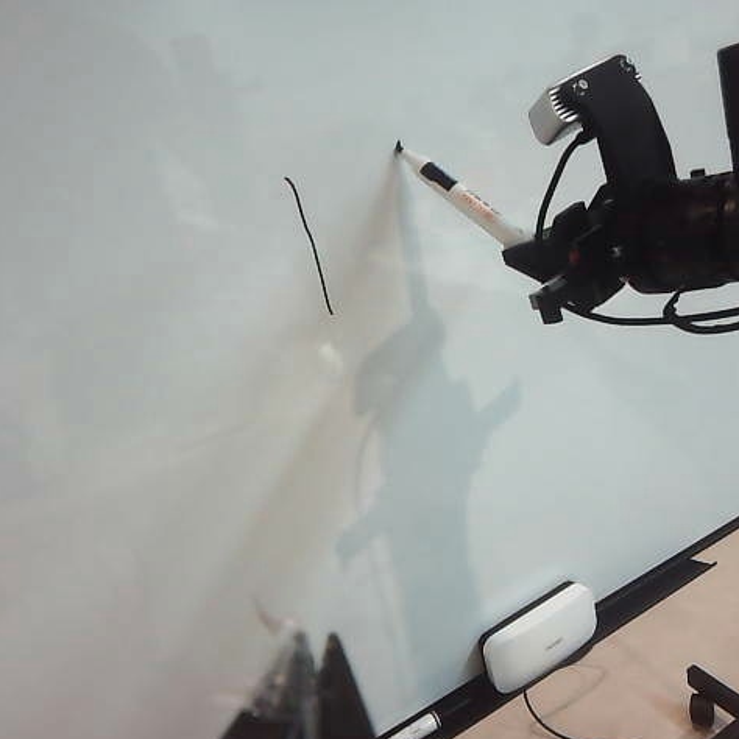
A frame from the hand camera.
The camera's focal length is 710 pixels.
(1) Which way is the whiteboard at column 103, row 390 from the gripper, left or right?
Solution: Looks like left.
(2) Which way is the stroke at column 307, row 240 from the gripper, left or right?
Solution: Looks like left.
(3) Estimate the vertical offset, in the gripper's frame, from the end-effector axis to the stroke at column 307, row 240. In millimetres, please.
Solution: In the gripper's frame, the vertical correction needed to align with the stroke at column 307, row 240 is 82 millimetres down.
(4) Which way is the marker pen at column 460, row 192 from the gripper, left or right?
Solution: Looks like right.
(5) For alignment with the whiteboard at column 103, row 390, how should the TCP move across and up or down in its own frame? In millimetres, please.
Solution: It's 176 millimetres to the left and 155 millimetres down in the gripper's frame.
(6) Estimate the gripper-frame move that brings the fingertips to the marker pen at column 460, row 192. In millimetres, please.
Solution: The fingertips will meet the marker pen at column 460, row 192 after a gripper-frame move of 60 millimetres to the right, 47 millimetres down and 428 millimetres forward.
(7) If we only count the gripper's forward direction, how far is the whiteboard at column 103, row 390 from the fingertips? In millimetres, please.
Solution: Approximately 336 millimetres.
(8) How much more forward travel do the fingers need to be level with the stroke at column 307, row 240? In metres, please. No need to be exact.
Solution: 0.43 metres from the fingertips.
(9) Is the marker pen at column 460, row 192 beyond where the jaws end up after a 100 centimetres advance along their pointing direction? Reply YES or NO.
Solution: NO
